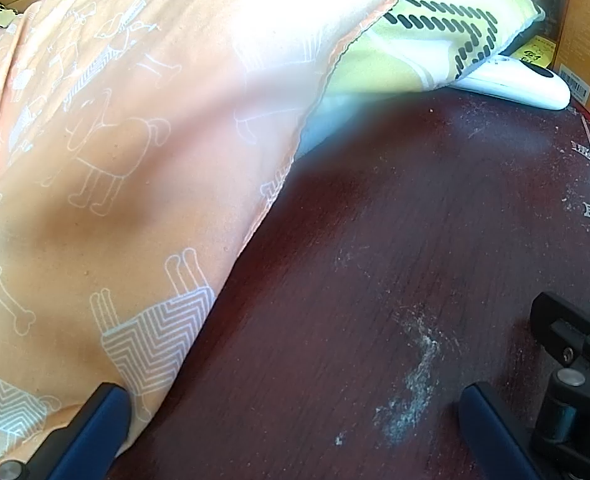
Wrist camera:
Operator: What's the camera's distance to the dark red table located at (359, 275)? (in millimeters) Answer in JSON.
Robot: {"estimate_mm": 163}
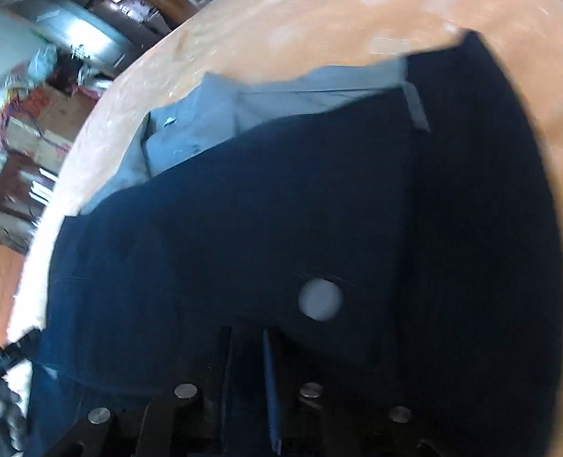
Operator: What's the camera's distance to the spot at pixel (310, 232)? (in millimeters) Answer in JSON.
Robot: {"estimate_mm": 138}
